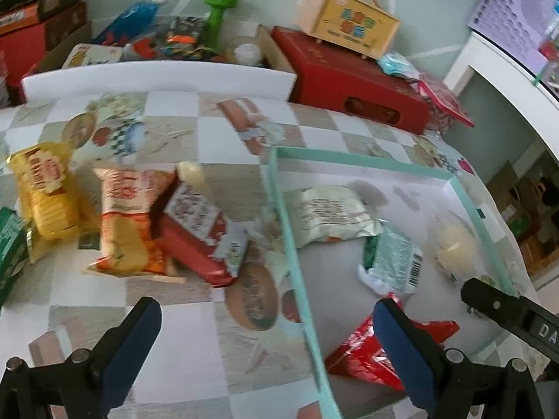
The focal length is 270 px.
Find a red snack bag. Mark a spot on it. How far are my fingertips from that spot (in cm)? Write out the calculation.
Where the fingertips would meet: pixel (264, 295), depth ≈ 13.1 cm
Red snack bag: pixel (188, 226), depth ≈ 15.5 cm
Ahead = object depth - fingertip depth = 15.5 - 13.1 = 2.4 cm
Right of the fingertips ≈ -4.6 cm
Down from the fingertips ≈ -3.5 cm
Total distance = √(ahead² + right² + down²) = √(2.4² + (-4.6)² + (-3.5)²) = 6.3 cm
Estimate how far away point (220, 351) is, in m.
0.16
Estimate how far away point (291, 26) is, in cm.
50.4
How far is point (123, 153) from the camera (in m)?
0.22
